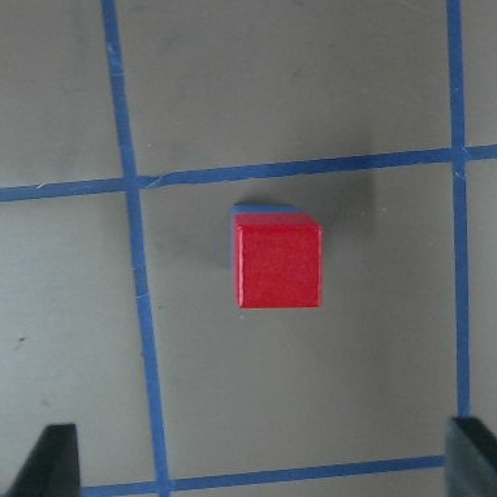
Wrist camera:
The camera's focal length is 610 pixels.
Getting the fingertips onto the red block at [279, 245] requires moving 25 millimeters right, 21 millimeters up and 187 millimeters forward.
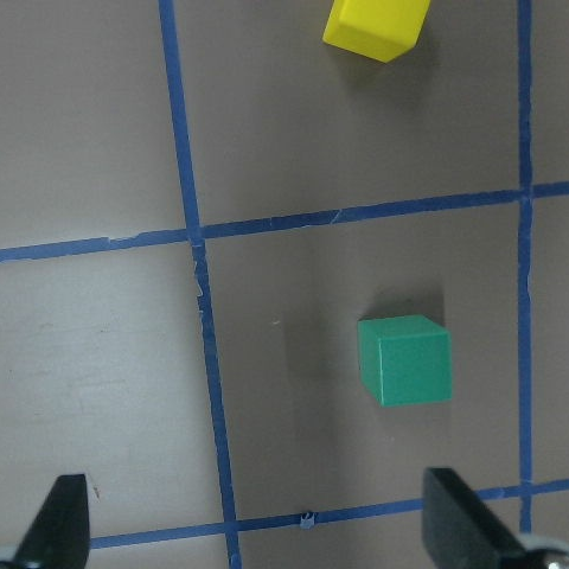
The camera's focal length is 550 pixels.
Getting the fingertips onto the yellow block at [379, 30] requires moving 89 millimeters right, 191 millimeters up and 194 millimeters forward.
